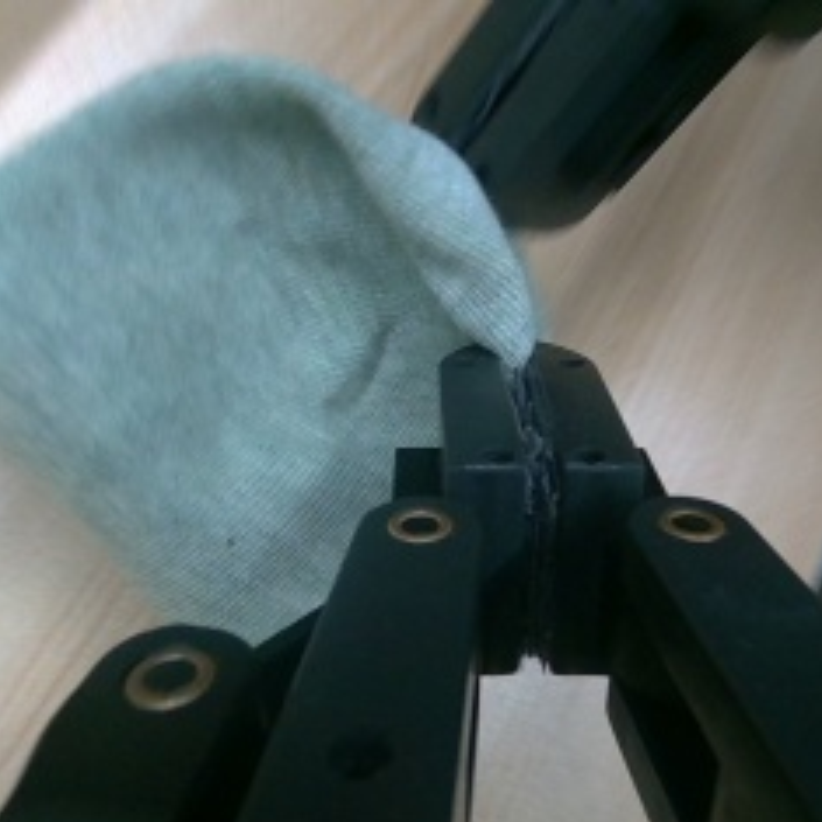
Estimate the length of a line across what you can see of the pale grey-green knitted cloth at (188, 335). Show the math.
Actual span ≈ 6.0 cm
Edges: (60, 488), (379, 111)
Span in pixels = √((379 − 60)² + (488 − 111)²) = 494 px
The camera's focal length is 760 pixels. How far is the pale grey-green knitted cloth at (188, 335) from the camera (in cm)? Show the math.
Distance from the camera = focal length × actual span ÷ span in pixels = 760 × 6.0 ÷ 494 = 9.2 cm
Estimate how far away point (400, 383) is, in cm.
9.9
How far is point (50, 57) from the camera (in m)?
0.13
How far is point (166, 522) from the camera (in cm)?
9.3
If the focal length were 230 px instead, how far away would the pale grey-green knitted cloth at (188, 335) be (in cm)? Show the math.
Distance from the camera = focal length × actual span ÷ span in pixels = 230 × 6.0 ÷ 494 = 2.8 cm
